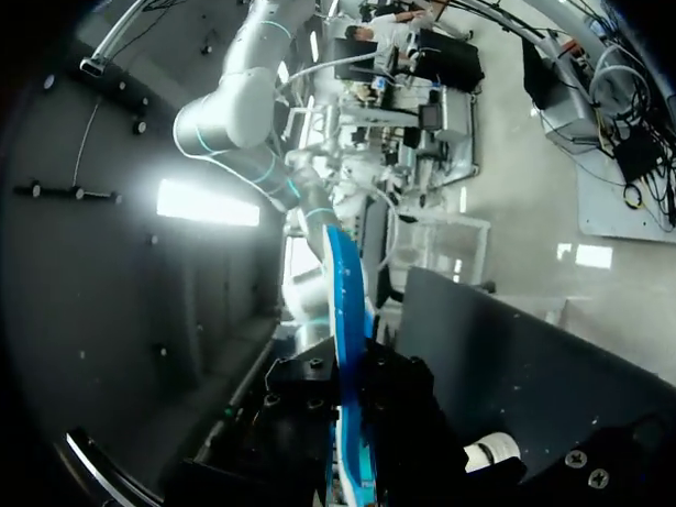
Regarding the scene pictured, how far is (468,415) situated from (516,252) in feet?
3.669

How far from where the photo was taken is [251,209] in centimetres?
323.4

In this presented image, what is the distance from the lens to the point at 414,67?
131.9cm

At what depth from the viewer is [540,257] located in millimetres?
806

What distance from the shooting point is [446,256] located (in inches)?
73.85

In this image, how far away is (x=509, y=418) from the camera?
166 millimetres

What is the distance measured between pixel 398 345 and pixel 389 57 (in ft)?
7.045

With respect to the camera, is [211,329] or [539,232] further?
[211,329]

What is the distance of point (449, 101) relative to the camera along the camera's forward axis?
4.545 ft

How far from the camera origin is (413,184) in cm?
302.3

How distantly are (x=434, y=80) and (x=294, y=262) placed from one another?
4267 millimetres

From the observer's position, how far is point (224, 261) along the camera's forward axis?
143.84 inches

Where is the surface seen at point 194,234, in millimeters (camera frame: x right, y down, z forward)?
(-1977, -259, 2746)

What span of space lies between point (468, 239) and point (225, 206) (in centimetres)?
254.2

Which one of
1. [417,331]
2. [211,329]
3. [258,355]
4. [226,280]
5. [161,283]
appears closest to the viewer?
[417,331]

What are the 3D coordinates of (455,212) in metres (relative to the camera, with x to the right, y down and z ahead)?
(1.023, -0.359, 1.827)

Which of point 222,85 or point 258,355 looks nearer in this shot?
point 222,85
